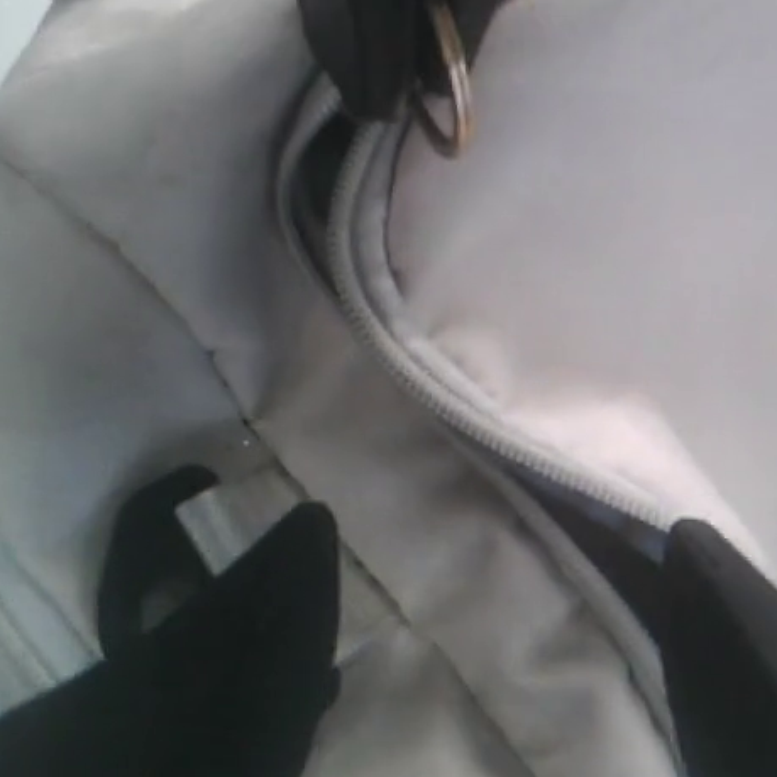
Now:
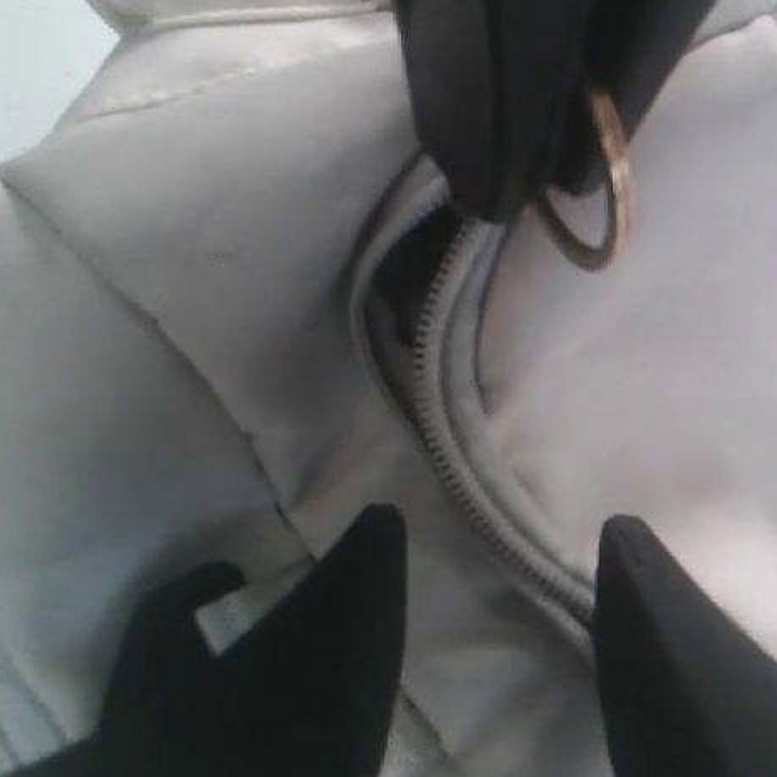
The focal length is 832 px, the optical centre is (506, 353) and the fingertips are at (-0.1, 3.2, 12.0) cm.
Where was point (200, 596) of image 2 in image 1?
[178, 495]
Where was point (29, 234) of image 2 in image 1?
out of view
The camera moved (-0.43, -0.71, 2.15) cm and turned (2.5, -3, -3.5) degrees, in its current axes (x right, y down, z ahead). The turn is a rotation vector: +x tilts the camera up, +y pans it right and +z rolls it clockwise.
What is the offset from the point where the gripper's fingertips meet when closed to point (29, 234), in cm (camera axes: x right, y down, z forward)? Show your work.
Same point in image 1: out of view, so can't triangulate
Depth by eye ≈ 12.4 cm
Right of the camera = (x - centre x) × depth / focal length = (29 - 506) × 12.4 / 832 = -7.1 cm
Down from the camera = (y - centre y) × depth / focal length = (234 - 353) × 12.4 / 832 = -1.8 cm
Offset = (right, down, depth) - fingertips = (-7.1, -1.8, 12.4) - (-0.1, 3.2, 12.0) = (-7.0, -5.0, 0.4) cm
Would the fingertips close on that exact spot? no
